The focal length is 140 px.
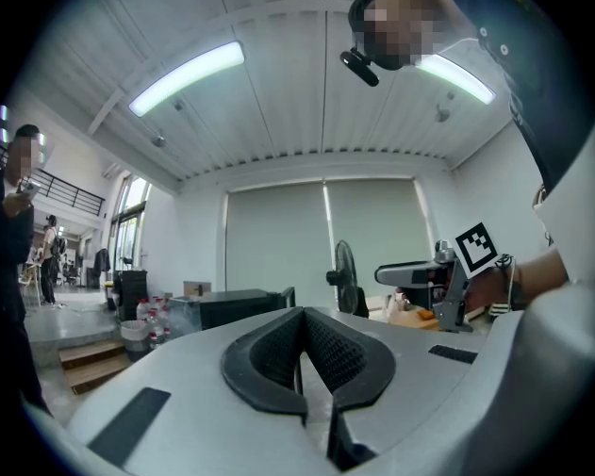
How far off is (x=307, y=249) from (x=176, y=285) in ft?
7.721

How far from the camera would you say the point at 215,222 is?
2.112 m

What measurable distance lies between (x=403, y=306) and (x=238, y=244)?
104.64 inches

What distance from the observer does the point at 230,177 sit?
2163 mm

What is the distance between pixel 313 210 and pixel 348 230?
0.625 metres

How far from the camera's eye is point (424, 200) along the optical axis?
1987mm

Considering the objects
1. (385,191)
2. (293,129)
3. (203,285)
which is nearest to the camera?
(293,129)

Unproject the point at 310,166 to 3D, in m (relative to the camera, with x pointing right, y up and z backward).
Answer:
(0.207, 1.132, -2.093)

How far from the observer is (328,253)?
6.819ft

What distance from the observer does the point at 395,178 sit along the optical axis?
7.106ft

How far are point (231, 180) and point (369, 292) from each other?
2.878m

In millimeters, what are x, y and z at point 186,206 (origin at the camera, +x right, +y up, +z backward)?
(-2081, 581, -2236)

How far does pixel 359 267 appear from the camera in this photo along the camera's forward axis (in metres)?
1.993

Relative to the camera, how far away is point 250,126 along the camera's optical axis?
1484mm

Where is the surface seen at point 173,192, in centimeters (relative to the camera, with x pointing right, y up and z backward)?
(-243.4, 88.4, -219.1)

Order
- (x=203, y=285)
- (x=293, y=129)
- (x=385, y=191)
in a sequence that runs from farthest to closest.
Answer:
(x=385, y=191)
(x=203, y=285)
(x=293, y=129)

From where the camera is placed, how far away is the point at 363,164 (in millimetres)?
2035

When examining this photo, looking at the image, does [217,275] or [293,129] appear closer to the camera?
[293,129]

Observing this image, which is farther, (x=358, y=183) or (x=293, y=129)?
(x=358, y=183)

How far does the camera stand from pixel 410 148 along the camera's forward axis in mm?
1820

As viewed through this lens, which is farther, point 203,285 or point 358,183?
point 358,183

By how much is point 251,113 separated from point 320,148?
112.2cm

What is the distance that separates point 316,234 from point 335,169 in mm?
1098
